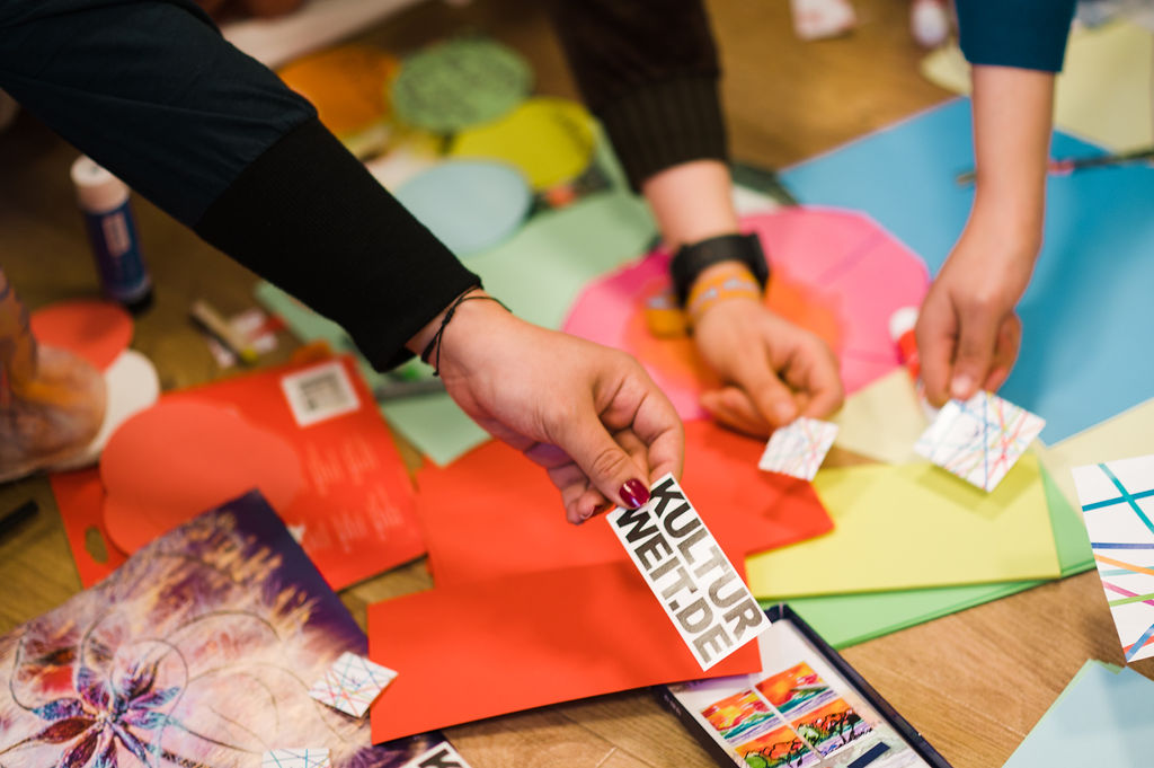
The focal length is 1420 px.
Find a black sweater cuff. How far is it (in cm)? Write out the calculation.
Location: (336, 243)
Edges: (241, 174), (435, 315)
Span in pixels = √((435 − 241)² + (315 − 174)²) = 240 px
Actual span ≈ 13.1 cm
Distance = focal length × actual span / span in pixels = 1420 × 13.1 / 240 = 77.5 cm
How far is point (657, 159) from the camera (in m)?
1.001
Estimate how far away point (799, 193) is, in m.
1.062
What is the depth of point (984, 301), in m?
0.849
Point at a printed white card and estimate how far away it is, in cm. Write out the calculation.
Location: (688, 574)
Edges: (644, 505), (736, 649)
Span in pixels = √((736 − 644)² + (649 − 505)²) = 171 px
Actual span ≈ 8.9 cm
Distance = focal length × actual span / span in pixels = 1420 × 8.9 / 171 = 73.9 cm
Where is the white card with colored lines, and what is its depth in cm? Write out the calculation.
Location: (978, 438)
Edges: (914, 450), (1045, 425)
Span in pixels = √((1045 − 914)² + (450 − 425)²) = 133 px
Actual span ≈ 7.9 cm
Distance = focal length × actual span / span in pixels = 1420 × 7.9 / 133 = 84.3 cm
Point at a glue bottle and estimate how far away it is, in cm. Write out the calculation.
Location: (112, 235)
Edges: (83, 155), (138, 310)
Span in pixels = √((138 − 83)² + (310 − 155)²) = 164 px
Actual span ≈ 11.1 cm
Distance = focal length × actual span / span in pixels = 1420 × 11.1 / 164 = 96.1 cm
